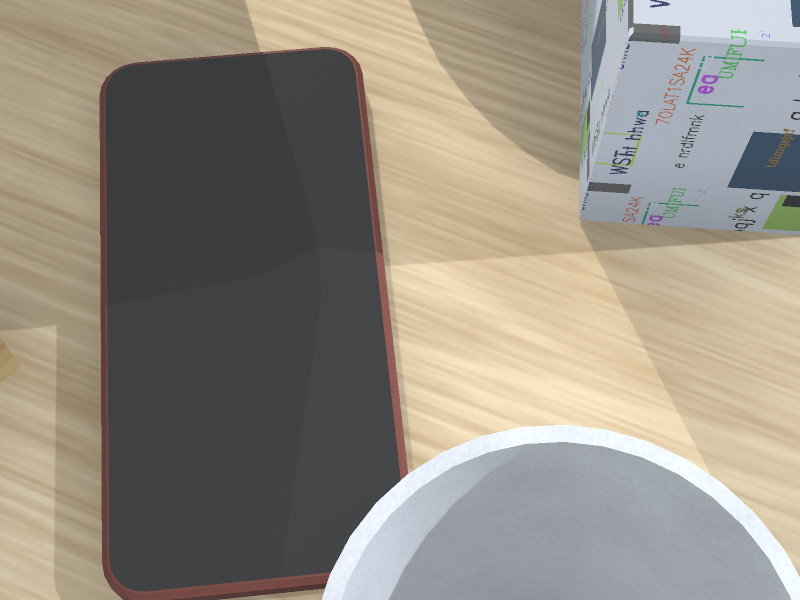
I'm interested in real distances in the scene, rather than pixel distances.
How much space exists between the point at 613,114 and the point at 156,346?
0.400 feet

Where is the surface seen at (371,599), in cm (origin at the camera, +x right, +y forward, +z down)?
(-0.5, 21.6, 5.1)

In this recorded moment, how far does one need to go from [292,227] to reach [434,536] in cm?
11.8

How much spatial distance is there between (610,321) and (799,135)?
6.5 cm

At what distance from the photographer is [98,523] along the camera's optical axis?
11.64 inches

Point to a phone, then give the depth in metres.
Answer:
(240, 324), 0.309 metres

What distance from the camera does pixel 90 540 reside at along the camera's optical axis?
0.29 metres

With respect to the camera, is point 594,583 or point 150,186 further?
point 150,186

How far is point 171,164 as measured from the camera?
328mm

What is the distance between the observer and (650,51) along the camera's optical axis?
26.4cm

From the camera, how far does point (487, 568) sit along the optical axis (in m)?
0.25

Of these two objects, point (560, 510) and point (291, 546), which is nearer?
point (560, 510)

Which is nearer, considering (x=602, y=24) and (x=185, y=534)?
(x=185, y=534)

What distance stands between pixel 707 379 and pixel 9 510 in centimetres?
17.1

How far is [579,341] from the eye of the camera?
1.038 feet

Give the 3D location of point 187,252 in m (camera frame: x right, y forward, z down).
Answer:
(-0.054, 0.317, -0.012)

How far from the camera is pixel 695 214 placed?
1.061 feet

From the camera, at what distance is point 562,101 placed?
1.140 ft
